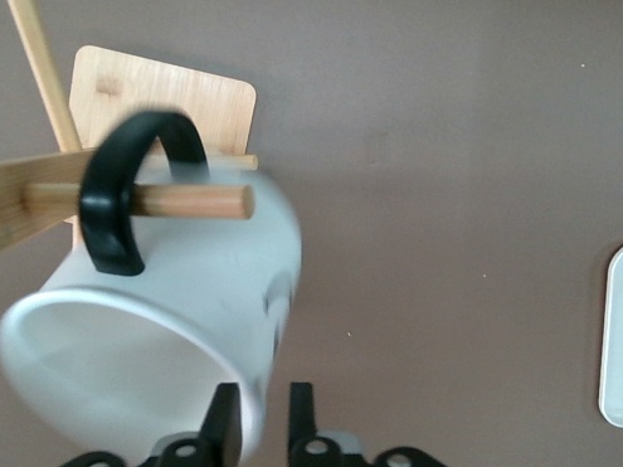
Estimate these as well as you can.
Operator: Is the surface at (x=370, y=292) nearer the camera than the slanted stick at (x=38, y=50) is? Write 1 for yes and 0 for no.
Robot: 0
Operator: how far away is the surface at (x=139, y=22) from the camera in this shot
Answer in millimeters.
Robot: 426mm
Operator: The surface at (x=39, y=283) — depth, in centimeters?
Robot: 46.3cm
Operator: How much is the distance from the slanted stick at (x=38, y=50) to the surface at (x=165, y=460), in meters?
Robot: 0.182m
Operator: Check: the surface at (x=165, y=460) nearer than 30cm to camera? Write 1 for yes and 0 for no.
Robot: 1
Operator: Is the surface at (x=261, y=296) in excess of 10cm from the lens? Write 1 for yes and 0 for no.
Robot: 1
